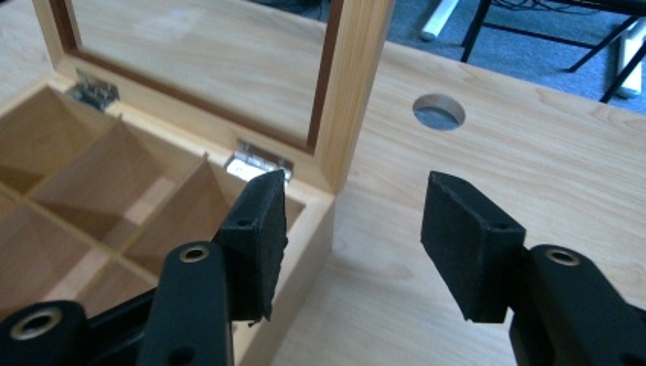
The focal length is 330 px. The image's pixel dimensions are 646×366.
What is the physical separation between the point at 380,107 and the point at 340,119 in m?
0.171

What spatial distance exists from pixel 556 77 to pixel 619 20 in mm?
534

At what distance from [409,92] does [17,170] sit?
328mm

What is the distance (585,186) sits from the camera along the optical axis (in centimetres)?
27.0

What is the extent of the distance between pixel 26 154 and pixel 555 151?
1.373 feet

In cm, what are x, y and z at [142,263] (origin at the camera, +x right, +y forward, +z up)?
(-9.5, 17.4, -4.2)

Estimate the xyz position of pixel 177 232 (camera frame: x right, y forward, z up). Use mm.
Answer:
(-86, 196, -30)

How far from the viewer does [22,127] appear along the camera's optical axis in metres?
0.224

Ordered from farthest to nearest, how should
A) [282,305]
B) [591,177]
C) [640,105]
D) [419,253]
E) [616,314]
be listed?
[640,105], [591,177], [419,253], [282,305], [616,314]

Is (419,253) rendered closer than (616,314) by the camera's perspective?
No

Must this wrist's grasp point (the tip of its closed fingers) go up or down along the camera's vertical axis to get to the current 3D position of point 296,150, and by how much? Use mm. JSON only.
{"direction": "up", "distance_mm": 24}

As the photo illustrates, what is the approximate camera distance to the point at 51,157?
0.247 meters

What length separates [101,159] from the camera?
213mm

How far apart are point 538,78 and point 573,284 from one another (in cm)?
144.7

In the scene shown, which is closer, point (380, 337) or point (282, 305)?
point (282, 305)

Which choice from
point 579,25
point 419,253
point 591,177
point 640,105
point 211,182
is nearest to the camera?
point 211,182

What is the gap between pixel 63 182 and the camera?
0.195 m

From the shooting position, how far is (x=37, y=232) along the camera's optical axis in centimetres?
18.9

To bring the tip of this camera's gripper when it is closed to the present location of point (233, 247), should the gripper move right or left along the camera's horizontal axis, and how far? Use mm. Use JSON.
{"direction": "left", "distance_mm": 28}

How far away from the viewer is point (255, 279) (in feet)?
0.241

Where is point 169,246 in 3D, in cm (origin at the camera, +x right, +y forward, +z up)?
(-8.9, 19.3, -3.7)

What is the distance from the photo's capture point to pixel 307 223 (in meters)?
0.169

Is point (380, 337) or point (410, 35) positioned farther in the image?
point (410, 35)

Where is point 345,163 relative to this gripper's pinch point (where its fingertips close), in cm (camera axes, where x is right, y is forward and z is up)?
(0.3, 6.2, 1.6)

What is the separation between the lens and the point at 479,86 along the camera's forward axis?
33.8 centimetres

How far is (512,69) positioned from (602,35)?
475 millimetres

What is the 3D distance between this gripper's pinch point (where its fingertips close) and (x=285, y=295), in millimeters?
78
